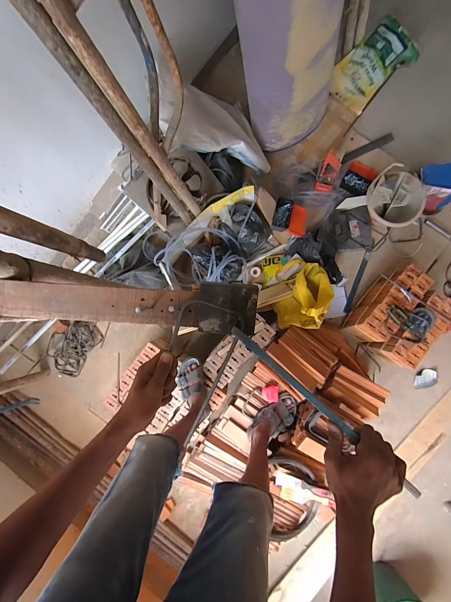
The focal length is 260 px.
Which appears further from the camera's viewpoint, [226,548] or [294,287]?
[294,287]

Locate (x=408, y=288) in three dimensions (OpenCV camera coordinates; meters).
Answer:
(0.772, -0.055, 1.095)

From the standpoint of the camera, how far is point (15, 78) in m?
0.746

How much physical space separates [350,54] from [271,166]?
2.112 feet

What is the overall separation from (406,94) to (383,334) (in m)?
1.445

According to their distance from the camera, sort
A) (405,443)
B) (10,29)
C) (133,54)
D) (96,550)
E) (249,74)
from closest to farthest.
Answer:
(96,550), (10,29), (133,54), (249,74), (405,443)

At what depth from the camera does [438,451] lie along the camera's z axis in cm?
130.2

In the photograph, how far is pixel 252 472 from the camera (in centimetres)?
86.6

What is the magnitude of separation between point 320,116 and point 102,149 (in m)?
1.051

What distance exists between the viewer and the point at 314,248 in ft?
4.064

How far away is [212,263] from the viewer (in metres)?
1.136

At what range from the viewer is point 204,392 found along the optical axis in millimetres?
1121

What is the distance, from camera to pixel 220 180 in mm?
1258

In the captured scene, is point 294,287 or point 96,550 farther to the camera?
point 294,287

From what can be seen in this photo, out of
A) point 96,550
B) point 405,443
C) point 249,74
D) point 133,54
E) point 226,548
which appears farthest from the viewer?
point 405,443

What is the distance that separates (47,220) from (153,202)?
1.484 ft

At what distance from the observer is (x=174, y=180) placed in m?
0.929

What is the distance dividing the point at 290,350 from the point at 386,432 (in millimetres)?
739

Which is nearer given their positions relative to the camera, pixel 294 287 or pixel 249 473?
pixel 249 473

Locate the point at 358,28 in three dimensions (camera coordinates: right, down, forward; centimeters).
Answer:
(62.2, -127.4, 121.0)

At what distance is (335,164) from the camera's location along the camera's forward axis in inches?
47.55

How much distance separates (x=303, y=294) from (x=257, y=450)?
2.216ft

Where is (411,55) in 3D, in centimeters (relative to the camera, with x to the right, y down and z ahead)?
(89.4, -117.9, 124.6)
